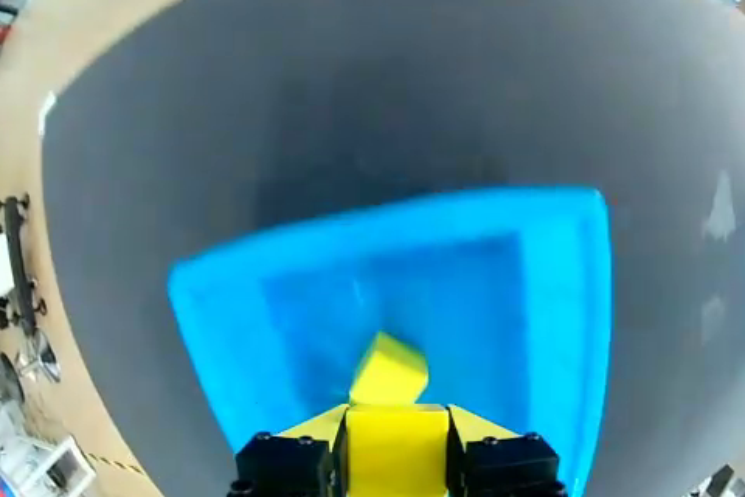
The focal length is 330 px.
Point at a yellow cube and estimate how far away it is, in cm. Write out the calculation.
Pixel: (390, 376)
Endpoints: (361, 363), (418, 396)
Size in the image = sqrt((418 - 361)^2 + (396 - 363)^2) = 66 px
Actual size: about 3.2 cm
Depth = focal length * actual size / size in the image = 330 * 3.2 / 66 = 16.0 cm
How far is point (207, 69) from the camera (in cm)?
14.4
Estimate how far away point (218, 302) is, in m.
0.128
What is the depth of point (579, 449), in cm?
13.4
